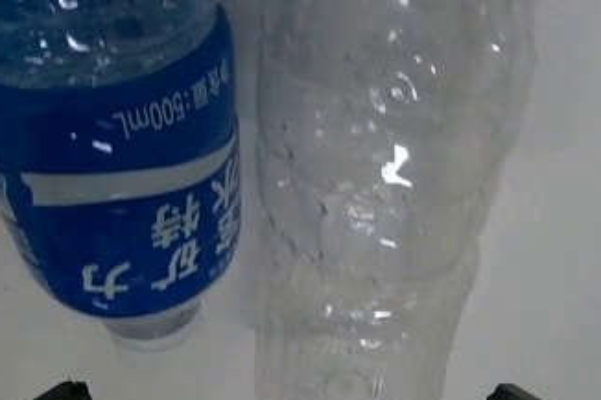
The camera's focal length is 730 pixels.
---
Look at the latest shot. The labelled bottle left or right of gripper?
left
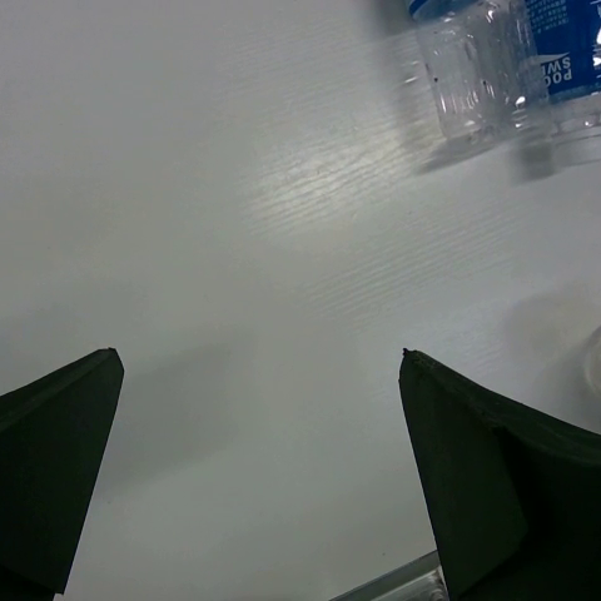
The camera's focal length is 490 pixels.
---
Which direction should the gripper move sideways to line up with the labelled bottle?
right
